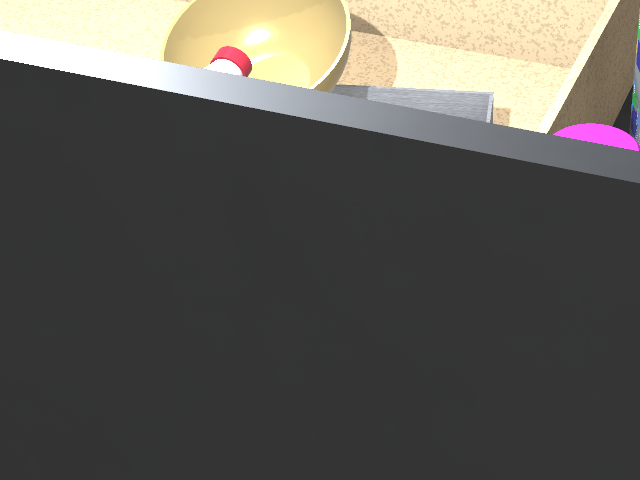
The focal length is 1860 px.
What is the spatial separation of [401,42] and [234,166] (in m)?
0.92

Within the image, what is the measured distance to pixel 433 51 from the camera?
1.61 metres

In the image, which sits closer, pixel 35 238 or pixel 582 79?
pixel 35 238

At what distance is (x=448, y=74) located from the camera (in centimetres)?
158.0

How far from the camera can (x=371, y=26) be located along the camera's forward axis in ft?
5.36

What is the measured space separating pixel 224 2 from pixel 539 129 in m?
0.34

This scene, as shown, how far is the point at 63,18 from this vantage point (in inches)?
66.02

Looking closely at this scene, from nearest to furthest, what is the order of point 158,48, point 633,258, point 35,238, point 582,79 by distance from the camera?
point 633,258, point 35,238, point 582,79, point 158,48

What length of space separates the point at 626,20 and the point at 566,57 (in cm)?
10.6

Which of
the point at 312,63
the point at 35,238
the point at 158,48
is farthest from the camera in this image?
the point at 158,48

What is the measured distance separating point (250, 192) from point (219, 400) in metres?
0.12

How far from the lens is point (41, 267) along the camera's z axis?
0.80 metres

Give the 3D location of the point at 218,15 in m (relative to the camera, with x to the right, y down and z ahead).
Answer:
(-0.083, -0.183, 1.515)

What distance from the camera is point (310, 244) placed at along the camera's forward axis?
0.73 m

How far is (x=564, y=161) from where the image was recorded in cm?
66.8

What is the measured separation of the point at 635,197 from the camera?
659mm

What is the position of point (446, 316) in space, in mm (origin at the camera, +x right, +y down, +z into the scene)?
(49, 30, 724)

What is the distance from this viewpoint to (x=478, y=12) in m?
1.58

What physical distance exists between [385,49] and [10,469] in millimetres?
809

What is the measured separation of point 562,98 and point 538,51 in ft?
0.88

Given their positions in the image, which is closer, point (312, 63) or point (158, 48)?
point (312, 63)

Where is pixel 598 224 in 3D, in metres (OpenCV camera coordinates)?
(0.101, -0.006, 0.672)
